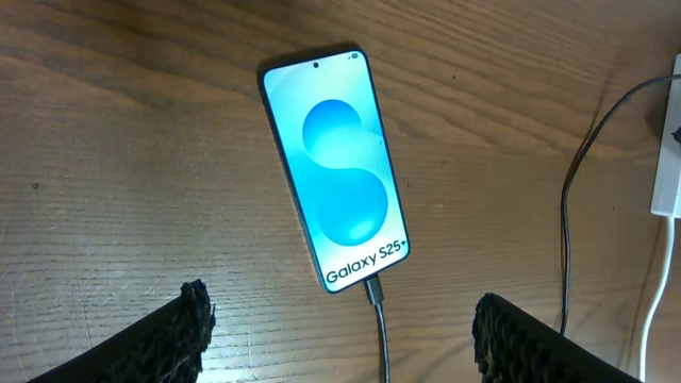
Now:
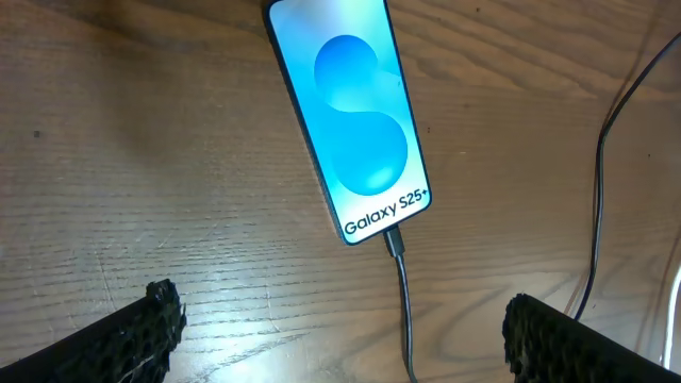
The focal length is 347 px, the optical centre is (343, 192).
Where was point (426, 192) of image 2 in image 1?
[404, 242]
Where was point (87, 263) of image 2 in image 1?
[71, 310]
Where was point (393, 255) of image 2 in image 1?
[372, 303]
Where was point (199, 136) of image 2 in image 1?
[191, 189]
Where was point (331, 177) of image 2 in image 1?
[315, 228]
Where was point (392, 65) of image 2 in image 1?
[374, 125]
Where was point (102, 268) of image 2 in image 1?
[85, 316]
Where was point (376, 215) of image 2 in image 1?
[356, 264]
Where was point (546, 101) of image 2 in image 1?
[517, 158]
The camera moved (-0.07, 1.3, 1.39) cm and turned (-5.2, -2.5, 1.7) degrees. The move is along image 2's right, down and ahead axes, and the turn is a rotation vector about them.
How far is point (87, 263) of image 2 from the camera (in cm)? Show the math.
Same point in image 1: (71, 310)
Lens distortion: small
Corrected for the turn = (71, 310) rotated by (5.2, 2.5, -1.7) degrees = (104, 280)
Disparity in x = 104 - 87 = 17 px
Pixels from centre = 104 - 343 = -239 px
Depth = (focal length * move right - pixels from centre * move ahead) / disparity = (347 * (-0.07) - (-239) * 1.39) / 17 = (-24.29 - (-332.21)) / 17 = 307.92 / 17 = 18.1 cm
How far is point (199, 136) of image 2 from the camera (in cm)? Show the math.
Same point in image 1: (191, 189)
Lens distortion: small
Corrected for the turn = (191, 189) rotated by (5.2, 2.5, -1.7) degrees = (208, 162)
Disparity in y = 162 - 136 = 26 px
Pixels from centre = 162 - 192 = -30 px
Depth = (focal length * move down - pixels from centre * move ahead) / disparity = (347 * 1.3 - (-30) * 1.39) / 26 = (451.1 - (-41.7)) / 26 = 492.8 / 26 = 19.0 cm
